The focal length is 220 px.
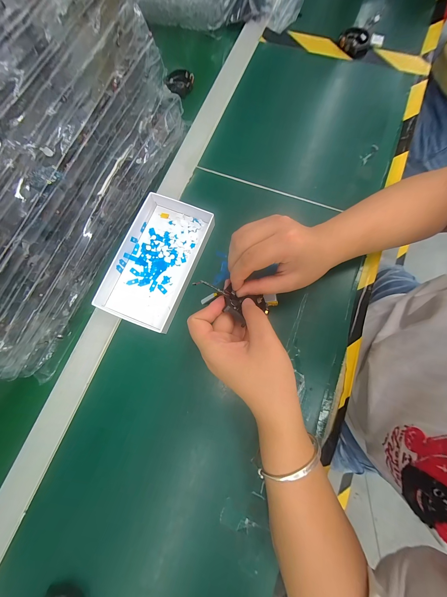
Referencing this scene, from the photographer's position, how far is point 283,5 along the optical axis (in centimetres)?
38.7

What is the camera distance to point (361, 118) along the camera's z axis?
355 mm

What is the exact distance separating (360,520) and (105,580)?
963 millimetres

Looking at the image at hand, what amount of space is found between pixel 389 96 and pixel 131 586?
798 mm

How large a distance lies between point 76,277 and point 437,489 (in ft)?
1.357

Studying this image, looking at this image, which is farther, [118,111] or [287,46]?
[287,46]

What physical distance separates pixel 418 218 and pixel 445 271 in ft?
0.958

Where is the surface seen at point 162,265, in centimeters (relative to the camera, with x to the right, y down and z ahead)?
(-8.6, -4.7, 30.8)

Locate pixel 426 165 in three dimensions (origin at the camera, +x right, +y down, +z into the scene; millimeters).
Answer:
(555, -363, 591)

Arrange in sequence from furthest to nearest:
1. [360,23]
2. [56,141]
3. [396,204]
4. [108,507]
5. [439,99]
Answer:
1. [439,99]
2. [360,23]
3. [108,507]
4. [396,204]
5. [56,141]

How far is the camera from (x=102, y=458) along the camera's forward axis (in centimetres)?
35.9

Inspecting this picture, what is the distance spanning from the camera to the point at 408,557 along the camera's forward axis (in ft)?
0.605

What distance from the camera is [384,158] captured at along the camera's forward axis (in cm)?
33.3

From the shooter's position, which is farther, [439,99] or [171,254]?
[439,99]

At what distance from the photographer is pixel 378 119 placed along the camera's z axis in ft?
1.160

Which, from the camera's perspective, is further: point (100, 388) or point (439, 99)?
point (439, 99)

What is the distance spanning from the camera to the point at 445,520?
0.149m

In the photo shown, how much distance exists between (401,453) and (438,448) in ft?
0.116

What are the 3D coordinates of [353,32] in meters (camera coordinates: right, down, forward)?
(0.230, -0.471, 0.383)

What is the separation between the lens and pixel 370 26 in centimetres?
38.1

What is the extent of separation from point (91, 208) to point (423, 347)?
423 millimetres

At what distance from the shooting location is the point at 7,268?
214 mm

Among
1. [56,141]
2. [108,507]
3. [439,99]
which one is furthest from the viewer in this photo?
[439,99]
